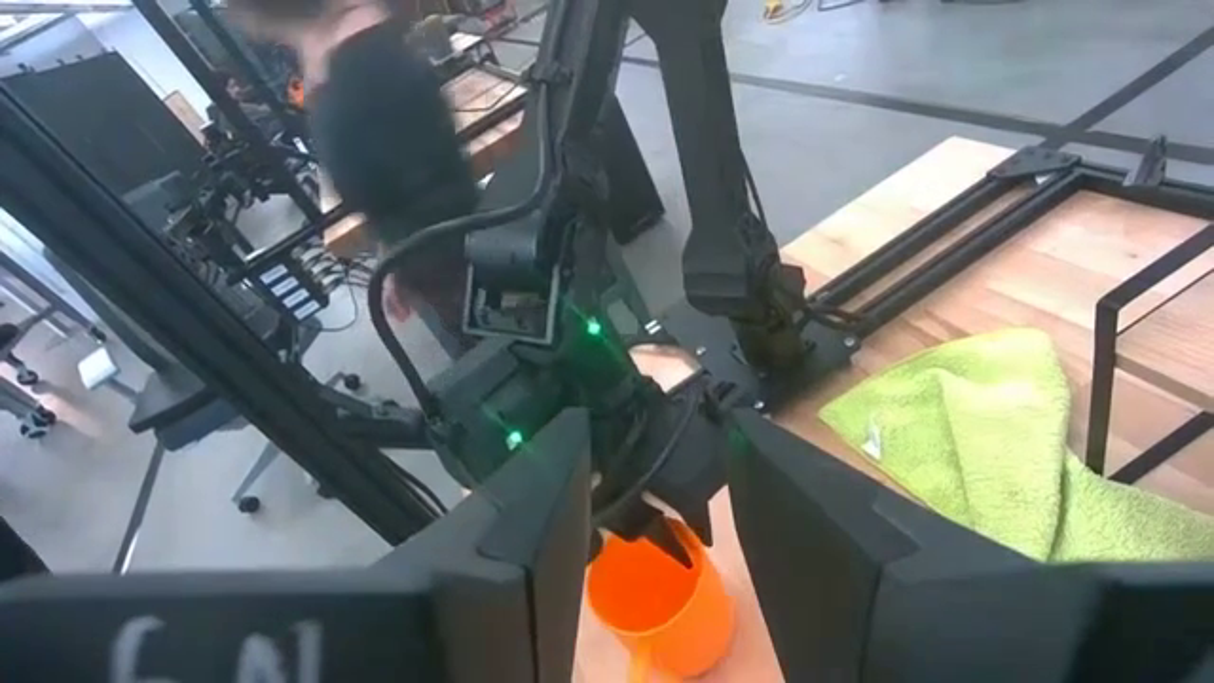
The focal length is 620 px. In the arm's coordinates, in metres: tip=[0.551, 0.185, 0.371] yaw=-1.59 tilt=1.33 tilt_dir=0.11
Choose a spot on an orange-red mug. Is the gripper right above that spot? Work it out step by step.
Orange-red mug: pixel (657, 592)
Where the gripper would land: below the image
Offset right in the image ≈ -0.125 m
Offset up in the image ≈ 0.175 m
Image right, in the arm's axes = (cos(yaw), sin(yaw)) = (cos(-1.59), sin(-1.59)) = (-0.019, -1.000)
Image up, in the arm's axes = (-sin(yaw), cos(yaw)) = (1.000, -0.019)
Move = offset right × image right + offset up × image up = -0.125 × (-0.019, -1.000) + 0.175 × (1.000, -0.019) = (0.177, 0.122) m
New position = tip + move = (0.551, 0.185) + (0.177, 0.122) = (0.728, 0.307) m
Distance to move = √(0.177² + 0.122²) = 0.215 m
Lined up (within 0.02 m)? 0.215 ≥ 0.02, so no
